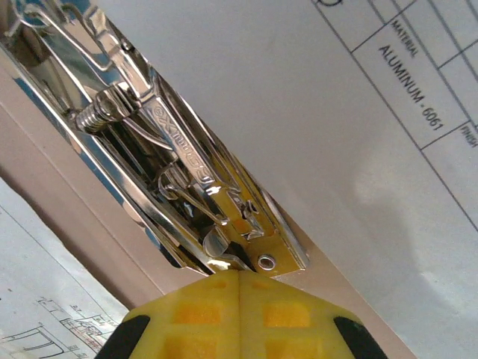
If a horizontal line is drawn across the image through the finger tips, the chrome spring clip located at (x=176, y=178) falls above it.
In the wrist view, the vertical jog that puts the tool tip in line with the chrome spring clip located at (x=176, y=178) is 0.04 m up.
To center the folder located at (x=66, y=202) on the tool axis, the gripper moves 0.06 m left and 0.02 m up.
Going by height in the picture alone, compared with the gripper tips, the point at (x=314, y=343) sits lower.
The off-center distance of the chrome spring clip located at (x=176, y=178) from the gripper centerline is 0.02 m left.
